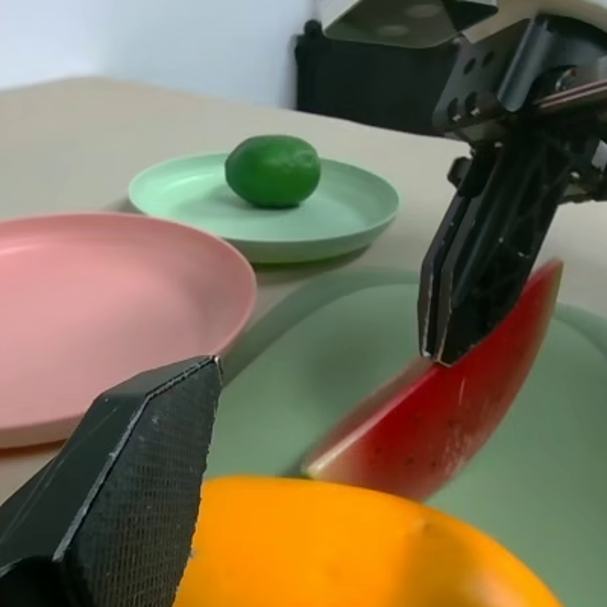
Q1. To tow the watermelon wedge near (404,442) closer to the centre of the photo, which side of it should the rope be tied to, left or right?
A1. left

Q2. If objects are stored in an array ordered by image column, with index 0 at the left, which gets the last index: the green fruit near (272,169) or the watermelon wedge near (404,442)?
A2. the watermelon wedge

